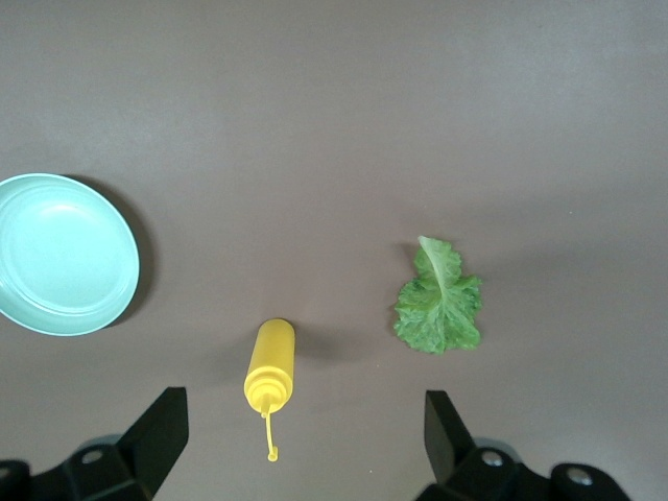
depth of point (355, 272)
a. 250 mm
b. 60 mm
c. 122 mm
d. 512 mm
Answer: d
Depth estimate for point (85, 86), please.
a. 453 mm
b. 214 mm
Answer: a
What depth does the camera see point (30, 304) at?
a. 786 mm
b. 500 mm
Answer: b
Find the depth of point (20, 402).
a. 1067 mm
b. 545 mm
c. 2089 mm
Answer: b
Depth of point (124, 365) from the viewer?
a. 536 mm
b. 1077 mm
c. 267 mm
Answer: a
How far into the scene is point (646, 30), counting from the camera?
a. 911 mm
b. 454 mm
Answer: b
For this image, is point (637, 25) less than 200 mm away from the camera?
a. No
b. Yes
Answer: a
